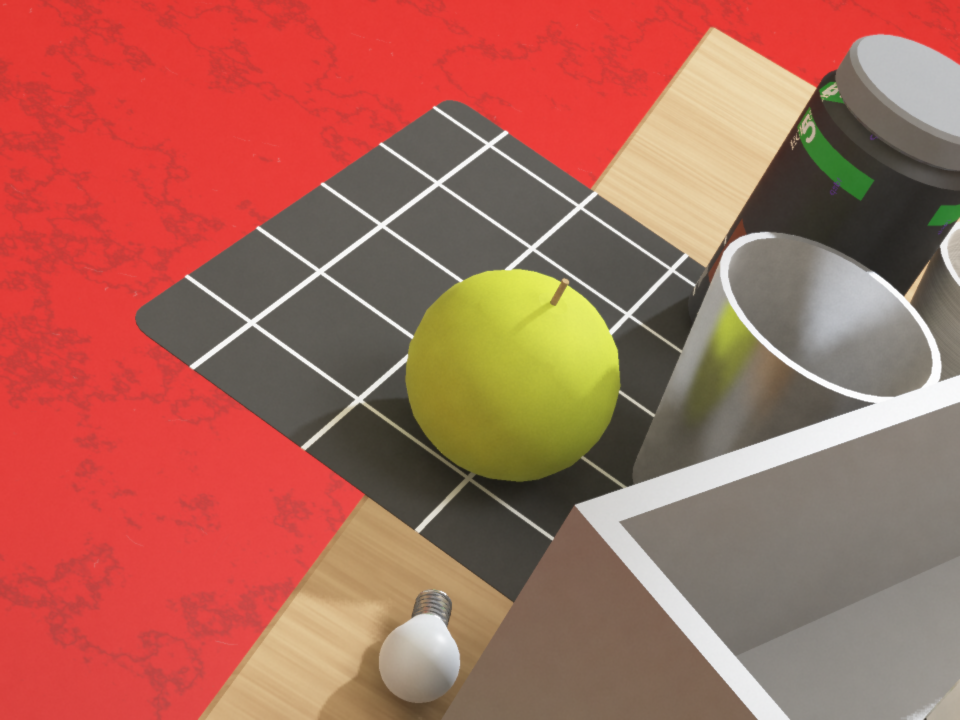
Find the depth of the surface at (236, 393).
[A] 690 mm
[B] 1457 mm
A
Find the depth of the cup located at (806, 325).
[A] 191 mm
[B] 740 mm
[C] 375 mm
B
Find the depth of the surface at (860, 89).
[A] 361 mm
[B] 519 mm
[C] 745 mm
C
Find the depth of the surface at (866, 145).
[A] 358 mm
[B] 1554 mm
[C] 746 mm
C
